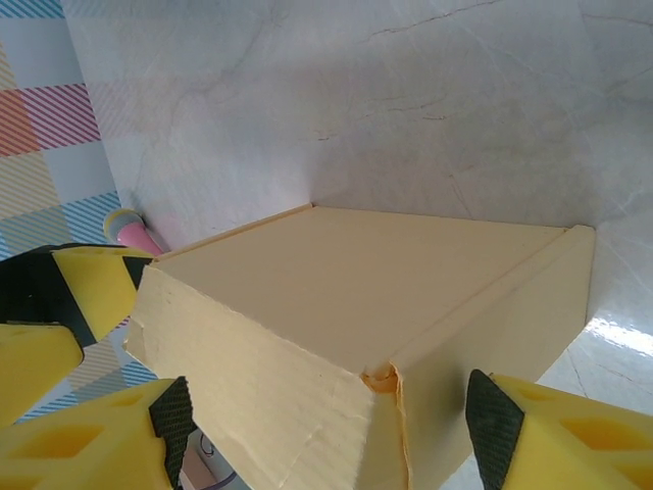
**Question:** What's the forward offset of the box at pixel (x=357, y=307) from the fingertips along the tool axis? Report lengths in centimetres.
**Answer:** About 2.4 centimetres, forward only.

